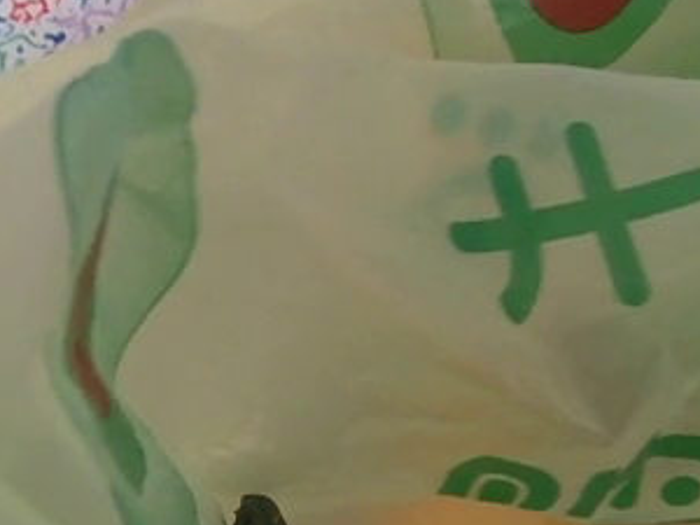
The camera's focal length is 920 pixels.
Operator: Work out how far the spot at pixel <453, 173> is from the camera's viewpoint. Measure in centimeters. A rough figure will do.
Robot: 17 cm
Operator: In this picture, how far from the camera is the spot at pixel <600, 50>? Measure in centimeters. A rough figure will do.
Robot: 19 cm
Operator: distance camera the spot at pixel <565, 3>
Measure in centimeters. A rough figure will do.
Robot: 19 cm
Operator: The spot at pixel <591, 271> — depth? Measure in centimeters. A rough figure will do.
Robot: 18 cm
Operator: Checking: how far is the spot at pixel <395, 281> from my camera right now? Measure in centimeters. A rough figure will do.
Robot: 17 cm
